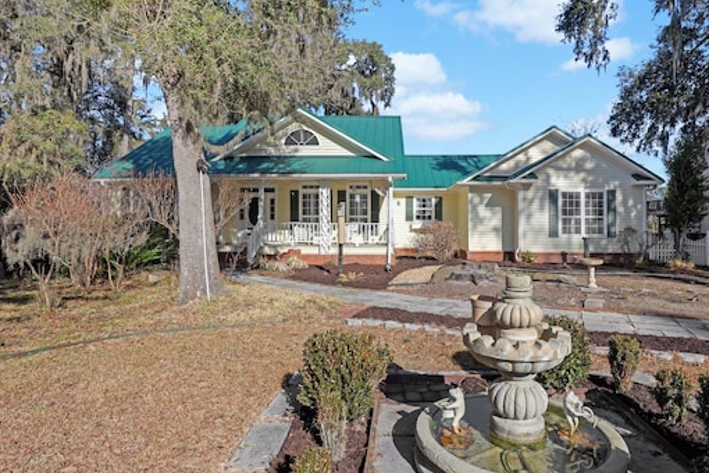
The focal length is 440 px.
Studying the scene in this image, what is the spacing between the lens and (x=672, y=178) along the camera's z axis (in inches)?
626

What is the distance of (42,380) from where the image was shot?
5.16m

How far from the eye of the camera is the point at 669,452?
3340 millimetres

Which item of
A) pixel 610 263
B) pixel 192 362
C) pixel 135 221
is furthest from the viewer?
pixel 610 263

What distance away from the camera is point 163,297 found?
986 centimetres

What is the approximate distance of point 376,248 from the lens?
54.6 ft

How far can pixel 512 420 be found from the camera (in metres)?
3.24

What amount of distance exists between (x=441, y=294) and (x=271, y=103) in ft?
18.9

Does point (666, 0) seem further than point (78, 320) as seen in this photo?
Yes

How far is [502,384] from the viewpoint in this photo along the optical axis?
130 inches

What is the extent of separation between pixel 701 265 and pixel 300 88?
15679mm

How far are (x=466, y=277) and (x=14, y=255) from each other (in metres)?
11.0

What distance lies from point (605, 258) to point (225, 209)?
13635mm

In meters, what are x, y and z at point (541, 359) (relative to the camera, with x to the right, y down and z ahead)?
(1.28, 0.84, 2.96)

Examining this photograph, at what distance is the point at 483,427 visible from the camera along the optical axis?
350 centimetres

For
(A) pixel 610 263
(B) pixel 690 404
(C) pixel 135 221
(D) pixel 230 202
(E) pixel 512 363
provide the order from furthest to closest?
(A) pixel 610 263, (D) pixel 230 202, (C) pixel 135 221, (B) pixel 690 404, (E) pixel 512 363

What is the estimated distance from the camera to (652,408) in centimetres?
412

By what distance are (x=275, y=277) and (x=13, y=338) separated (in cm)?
678

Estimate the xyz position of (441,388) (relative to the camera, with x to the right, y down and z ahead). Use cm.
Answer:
(97, 168, 484)

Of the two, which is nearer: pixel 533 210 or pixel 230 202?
pixel 230 202

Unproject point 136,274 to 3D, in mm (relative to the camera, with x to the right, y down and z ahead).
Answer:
(-6047, 1066, 12700)

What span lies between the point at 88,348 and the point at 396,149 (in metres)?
13.5

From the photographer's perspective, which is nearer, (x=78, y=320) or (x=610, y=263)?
(x=78, y=320)
